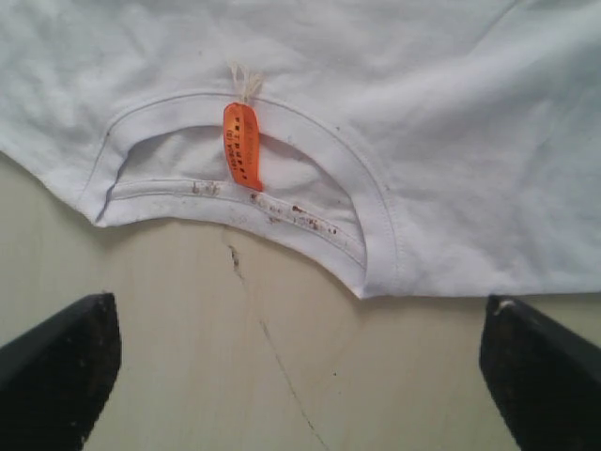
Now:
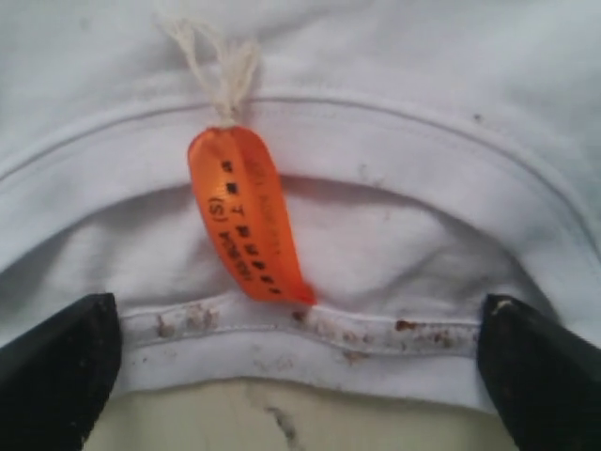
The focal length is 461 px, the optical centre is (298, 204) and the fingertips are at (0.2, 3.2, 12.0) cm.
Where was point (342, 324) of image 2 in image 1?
[270, 202]
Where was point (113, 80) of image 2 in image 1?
[204, 77]
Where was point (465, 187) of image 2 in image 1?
[328, 156]
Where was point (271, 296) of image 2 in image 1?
[243, 180]
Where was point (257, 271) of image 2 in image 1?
[239, 165]
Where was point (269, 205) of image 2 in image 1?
[252, 142]
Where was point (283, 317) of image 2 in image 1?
[246, 196]
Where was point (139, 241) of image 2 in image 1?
[196, 147]
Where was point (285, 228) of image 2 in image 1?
[255, 154]
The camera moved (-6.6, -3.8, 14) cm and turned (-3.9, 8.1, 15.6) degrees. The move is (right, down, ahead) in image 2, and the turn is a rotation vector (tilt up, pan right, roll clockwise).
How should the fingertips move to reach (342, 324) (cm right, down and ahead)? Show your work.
Match in image 1: (270, 202)
Lens distortion: small
With the camera's turn undone = (270, 202) rotated by (3.9, -8.1, -15.6) degrees = (200, 187)
Parallax in x = 200 − 342 = -142 px
Pixels from centre = 200 − 298 = -98 px
Depth = (focal length × move right − pixels from centre × move ahead) ÷ parallax = (461 × (-6.6) − (-98) × 14) ÷ (-142) = (-3042.6 − (-1372)) ÷ (-142) = -1670.6 ÷ (-142) = 11.8 cm
Right of the camera = (x − centre x) × depth ÷ focal length = (342 − 298) × 11.8 ÷ 461 = 1.1 cm
Down from the camera = (y − centre y) × depth ÷ focal length = (324 − 204) × 11.8 ÷ 461 = 3.1 cm
Offset = (right, down, depth) − fingertips = (1.1, 3.1, 11.8) − (0.2, 3.2, 12.0) = (0.9, -0.1, -0.2) cm
Is that point where the fingertips would close? yes
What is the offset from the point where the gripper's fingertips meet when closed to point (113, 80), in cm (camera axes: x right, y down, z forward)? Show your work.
Match in image 1: (204, 77)
Lens distortion: small, but the parallax is too slight for a reliable depth
Depth by eye ≈ 10.4 cm
Right of the camera = (x − centre x) × depth ÷ focal length = (113 − 298) × 10.4 ÷ 461 = -4.2 cm
Down from the camera = (y − centre y) × depth ÷ focal length = (80 − 204) × 10.4 ÷ 461 = -2.8 cm
Offset = (right, down, depth) − fingertips = (-4.2, -2.8, 10.4) − (0.2, 3.2, 12.0) = (-4.4, -6.0, -1.6) cm
Is that point where the fingertips would close? no
